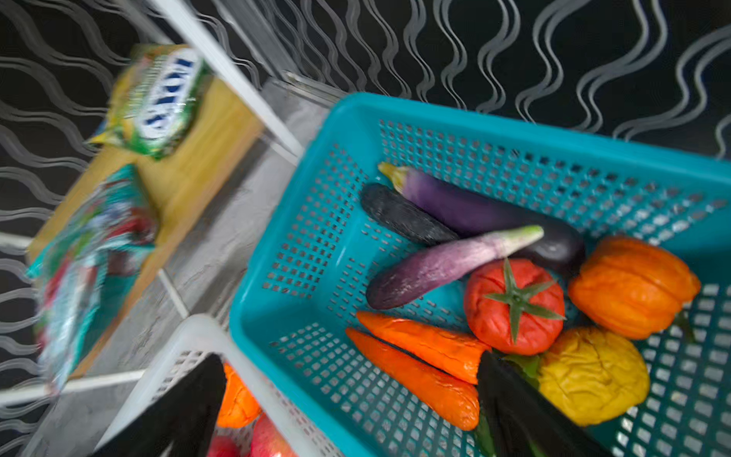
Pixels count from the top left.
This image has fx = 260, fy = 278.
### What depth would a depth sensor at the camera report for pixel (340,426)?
Depth: 7.4 inches.

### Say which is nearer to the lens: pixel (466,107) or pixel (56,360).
That's pixel (56,360).

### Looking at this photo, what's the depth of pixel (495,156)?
Depth: 9.1 inches.

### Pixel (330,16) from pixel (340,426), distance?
Close to 15.8 inches.

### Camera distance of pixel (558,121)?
Close to 10.1 inches.

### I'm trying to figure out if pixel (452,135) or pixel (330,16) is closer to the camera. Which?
Pixel (452,135) is closer.

